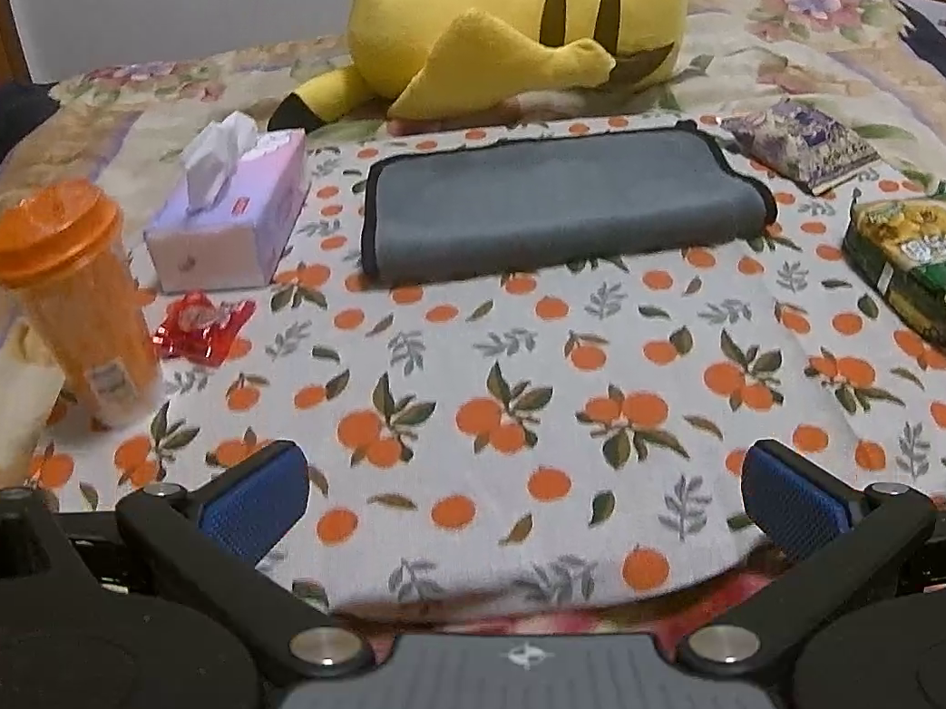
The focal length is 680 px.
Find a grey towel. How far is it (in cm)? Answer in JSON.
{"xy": [556, 199], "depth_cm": 51.7}
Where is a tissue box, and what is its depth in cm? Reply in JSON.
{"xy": [234, 212], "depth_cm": 43.5}
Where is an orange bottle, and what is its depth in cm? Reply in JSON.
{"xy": [75, 298], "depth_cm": 29.4}
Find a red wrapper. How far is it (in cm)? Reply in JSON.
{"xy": [207, 325], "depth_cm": 40.9}
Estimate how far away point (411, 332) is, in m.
0.416
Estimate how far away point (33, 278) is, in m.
0.273
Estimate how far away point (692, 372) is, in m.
0.382
